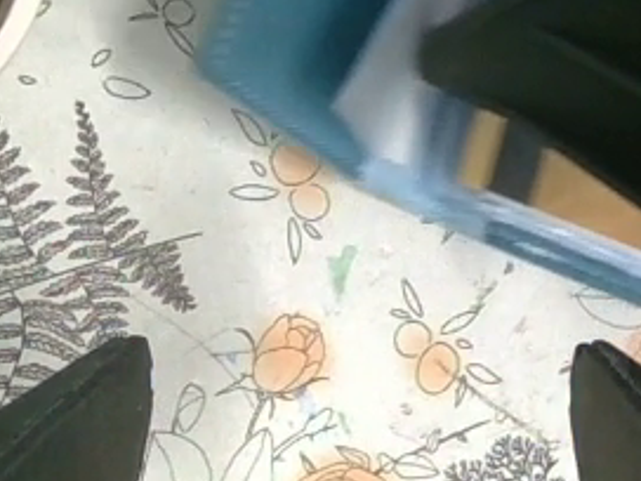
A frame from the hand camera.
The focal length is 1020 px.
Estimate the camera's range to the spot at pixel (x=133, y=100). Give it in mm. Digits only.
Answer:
217
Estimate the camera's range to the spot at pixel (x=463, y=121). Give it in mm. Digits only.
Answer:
238
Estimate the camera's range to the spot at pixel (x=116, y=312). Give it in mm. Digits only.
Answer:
214
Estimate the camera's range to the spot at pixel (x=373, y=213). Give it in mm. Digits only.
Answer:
239
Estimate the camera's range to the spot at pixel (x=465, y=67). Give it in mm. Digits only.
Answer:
221
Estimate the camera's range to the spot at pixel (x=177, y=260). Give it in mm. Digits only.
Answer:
219
